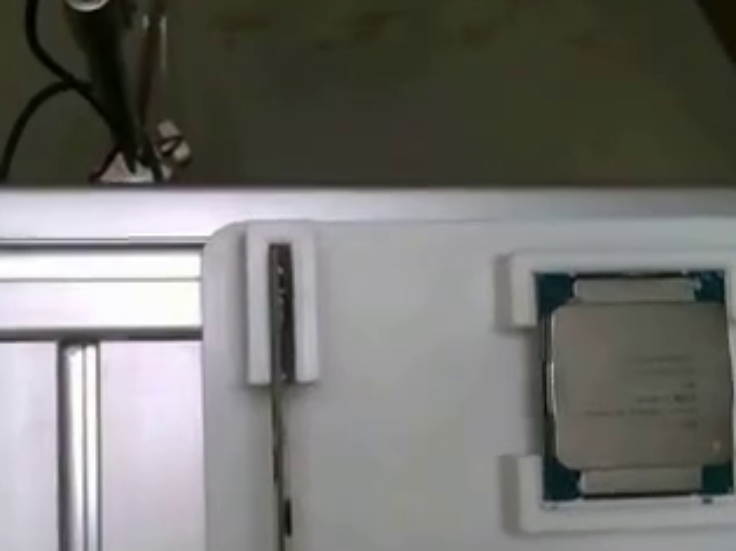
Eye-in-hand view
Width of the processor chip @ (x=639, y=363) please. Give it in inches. 1.7
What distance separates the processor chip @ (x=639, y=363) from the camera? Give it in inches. 8.2
